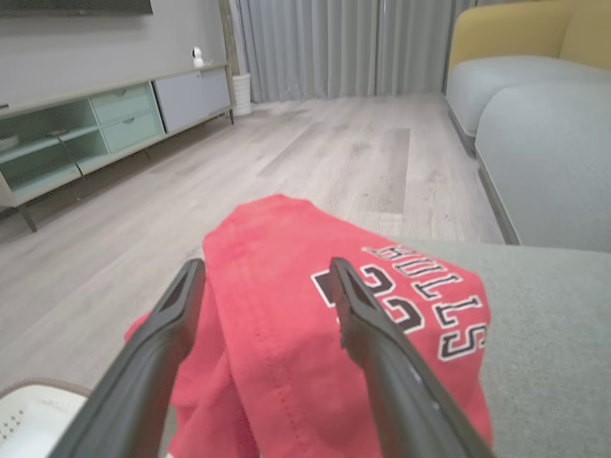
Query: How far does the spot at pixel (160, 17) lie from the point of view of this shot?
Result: About 225 centimeters
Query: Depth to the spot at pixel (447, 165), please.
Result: About 156 centimeters
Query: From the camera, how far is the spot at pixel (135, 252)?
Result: About 105 centimeters
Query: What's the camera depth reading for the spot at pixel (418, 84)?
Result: About 328 centimeters
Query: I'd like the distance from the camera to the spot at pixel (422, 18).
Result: About 302 centimeters
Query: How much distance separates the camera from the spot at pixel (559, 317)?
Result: About 25 centimeters
